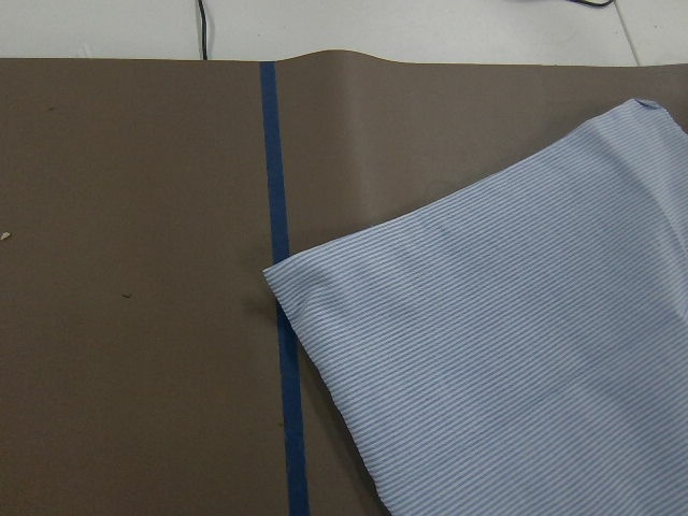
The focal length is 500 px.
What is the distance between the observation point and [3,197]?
0.286m

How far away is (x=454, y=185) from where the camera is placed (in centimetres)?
33.3

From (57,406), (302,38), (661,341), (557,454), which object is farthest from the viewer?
(302,38)

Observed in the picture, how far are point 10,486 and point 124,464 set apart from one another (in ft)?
0.171

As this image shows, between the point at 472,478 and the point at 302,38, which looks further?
the point at 302,38

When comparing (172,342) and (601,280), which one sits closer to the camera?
(172,342)

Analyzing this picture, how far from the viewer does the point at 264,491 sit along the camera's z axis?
0.252 metres

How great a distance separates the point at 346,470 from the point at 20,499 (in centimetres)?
15.8

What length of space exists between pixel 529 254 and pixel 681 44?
0.365m

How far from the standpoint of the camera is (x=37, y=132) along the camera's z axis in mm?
302

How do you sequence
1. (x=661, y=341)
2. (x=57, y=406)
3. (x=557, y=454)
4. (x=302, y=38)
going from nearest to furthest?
1. (x=57, y=406)
2. (x=557, y=454)
3. (x=661, y=341)
4. (x=302, y=38)

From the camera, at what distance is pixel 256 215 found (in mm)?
305

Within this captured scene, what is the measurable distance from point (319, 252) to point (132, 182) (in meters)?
0.122

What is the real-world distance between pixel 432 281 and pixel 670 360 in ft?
0.509

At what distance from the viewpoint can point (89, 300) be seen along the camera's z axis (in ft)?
0.897

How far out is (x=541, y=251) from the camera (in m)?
0.321

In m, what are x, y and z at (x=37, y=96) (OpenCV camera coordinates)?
(-0.192, -0.103, 0.311)

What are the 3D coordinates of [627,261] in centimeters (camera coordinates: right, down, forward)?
(18.5, 0.0, 32.7)

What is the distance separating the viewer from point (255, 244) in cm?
29.8

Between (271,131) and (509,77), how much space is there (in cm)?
18.2

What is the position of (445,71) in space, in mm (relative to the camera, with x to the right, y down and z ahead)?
(73, -138, 363)

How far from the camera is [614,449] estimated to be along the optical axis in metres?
0.283

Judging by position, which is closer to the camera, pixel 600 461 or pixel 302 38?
pixel 600 461
